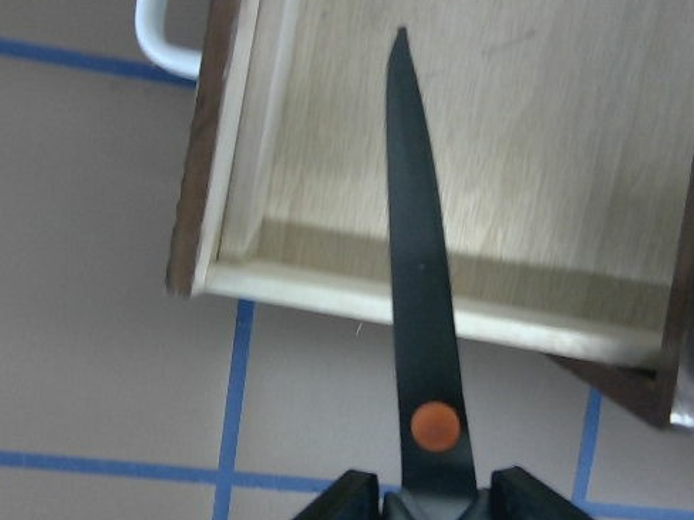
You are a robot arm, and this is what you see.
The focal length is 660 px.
**Question:** Of the two, the spot at pixel (93,363) and the spot at pixel (233,151), which one is farther back?
**Answer:** spot at pixel (93,363)

**Question:** Which is the closer of the two, the spot at pixel (535,144) or the spot at pixel (276,405)?
**Answer:** spot at pixel (535,144)

**Question:** What is the depth value of the spot at pixel (83,304)? Use cm. Number only.
**Answer:** 40.2

**Question:** What's the z-distance of the spot at pixel (558,284) from the camera? Use cm. Number only.
**Answer:** 29.9

